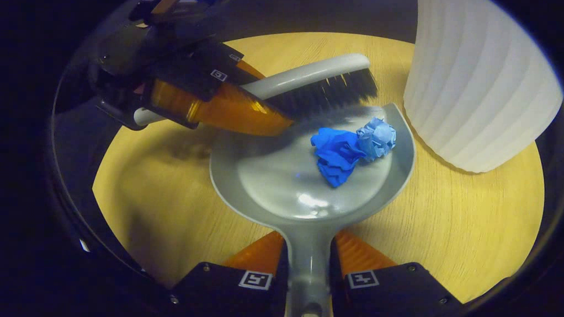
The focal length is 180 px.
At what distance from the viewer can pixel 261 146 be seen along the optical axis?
19.7 centimetres

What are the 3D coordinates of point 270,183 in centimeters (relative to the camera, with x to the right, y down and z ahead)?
(-1.1, 2.8, 17.7)

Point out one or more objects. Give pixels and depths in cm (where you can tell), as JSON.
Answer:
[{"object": "white ribbed garbage bin", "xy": [474, 82]}, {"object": "wooden table", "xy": [452, 226], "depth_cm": 12.8}, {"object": "grey dustpan", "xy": [287, 182], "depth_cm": 17.5}, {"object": "broom", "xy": [309, 74], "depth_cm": 13.4}]

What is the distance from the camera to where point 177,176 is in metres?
0.27

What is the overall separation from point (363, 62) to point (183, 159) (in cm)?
30.0

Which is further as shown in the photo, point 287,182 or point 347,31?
point 347,31

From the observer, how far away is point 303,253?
10.9cm

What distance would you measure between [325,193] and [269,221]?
5.9 cm

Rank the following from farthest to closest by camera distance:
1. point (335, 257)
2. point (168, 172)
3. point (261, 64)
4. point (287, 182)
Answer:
1. point (261, 64)
2. point (168, 172)
3. point (287, 182)
4. point (335, 257)

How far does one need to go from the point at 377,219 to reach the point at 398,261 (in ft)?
0.21

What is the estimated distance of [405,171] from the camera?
0.418 feet

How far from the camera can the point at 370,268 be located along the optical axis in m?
0.07

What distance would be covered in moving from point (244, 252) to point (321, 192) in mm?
94

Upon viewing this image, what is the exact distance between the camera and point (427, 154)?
0.19 meters

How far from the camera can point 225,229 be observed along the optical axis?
0.20 m

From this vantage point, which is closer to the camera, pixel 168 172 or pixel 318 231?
pixel 318 231

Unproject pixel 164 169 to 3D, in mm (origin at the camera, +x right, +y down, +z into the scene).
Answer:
(-217, 20, 283)

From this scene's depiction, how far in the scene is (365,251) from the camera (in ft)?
0.29
